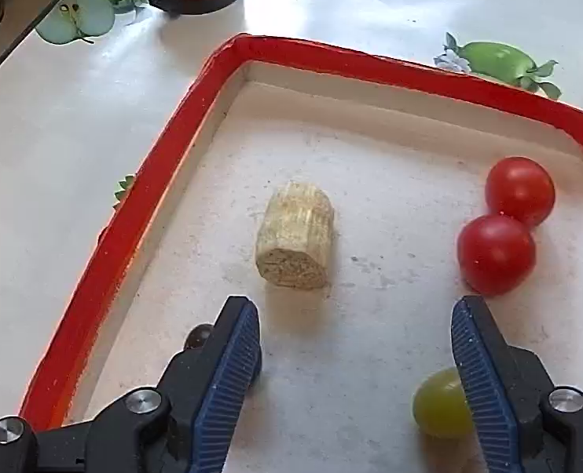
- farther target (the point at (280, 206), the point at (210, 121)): the point at (210, 121)
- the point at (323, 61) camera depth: 0.227 m
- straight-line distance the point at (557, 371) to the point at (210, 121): 0.194 m
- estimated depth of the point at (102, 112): 0.247 m
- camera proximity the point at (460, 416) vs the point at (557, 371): the point at (460, 416)
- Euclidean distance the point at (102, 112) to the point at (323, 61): 0.123 m
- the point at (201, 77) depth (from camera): 0.213 m
